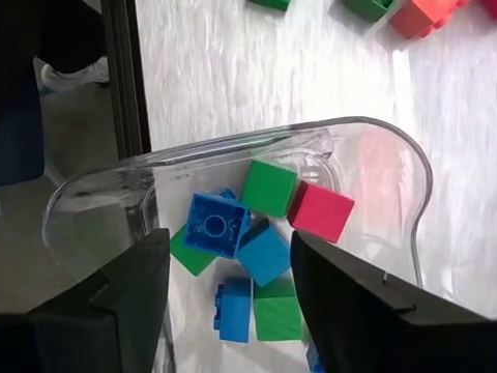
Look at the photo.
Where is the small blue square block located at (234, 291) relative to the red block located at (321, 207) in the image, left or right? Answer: left
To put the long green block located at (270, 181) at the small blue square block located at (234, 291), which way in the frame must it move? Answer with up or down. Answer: down
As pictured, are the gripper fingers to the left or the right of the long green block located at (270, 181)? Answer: left
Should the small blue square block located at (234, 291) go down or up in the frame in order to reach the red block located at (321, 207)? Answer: up
